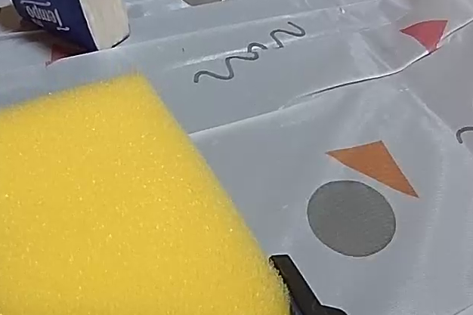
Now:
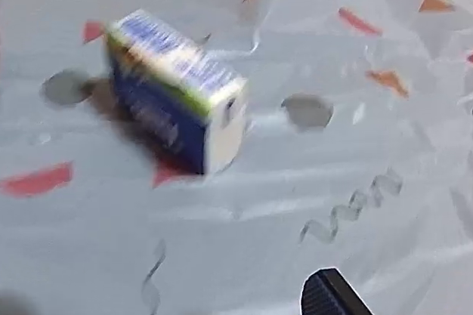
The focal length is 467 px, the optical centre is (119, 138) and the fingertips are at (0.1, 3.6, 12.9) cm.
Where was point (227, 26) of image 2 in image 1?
out of view
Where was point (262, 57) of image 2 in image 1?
out of view
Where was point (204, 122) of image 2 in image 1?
out of view
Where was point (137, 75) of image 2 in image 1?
out of view
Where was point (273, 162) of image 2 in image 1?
[165, 32]
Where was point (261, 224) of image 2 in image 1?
[151, 78]
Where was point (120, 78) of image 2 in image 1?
out of view
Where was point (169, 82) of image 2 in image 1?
out of view
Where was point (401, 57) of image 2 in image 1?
out of view
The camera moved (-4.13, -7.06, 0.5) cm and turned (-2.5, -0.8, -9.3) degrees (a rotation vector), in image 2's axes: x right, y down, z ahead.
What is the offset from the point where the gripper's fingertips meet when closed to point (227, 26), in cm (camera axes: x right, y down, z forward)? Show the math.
In image 1: out of view, so can't triangulate
Depth ≈ 29.8 cm
Right of the camera ≈ 7.2 cm
Down from the camera ≈ -7.5 cm
Offset = (right, down, depth) - fingertips = (7.2, -7.5, 29.8) - (0.1, 3.6, 12.9) = (7.1, -11.1, 16.9) cm
If I closed now, would that point be between the fingertips? no
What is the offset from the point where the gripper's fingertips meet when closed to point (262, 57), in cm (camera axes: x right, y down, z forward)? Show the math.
In image 1: out of view, so can't triangulate
Depth ≈ 27.5 cm
Right of the camera ≈ 8.8 cm
Down from the camera ≈ -5.0 cm
Offset = (right, down, depth) - fingertips = (8.8, -5.0, 27.5) - (0.1, 3.6, 12.9) = (8.7, -8.6, 14.6) cm
If I closed now, would that point be between the fingertips? no
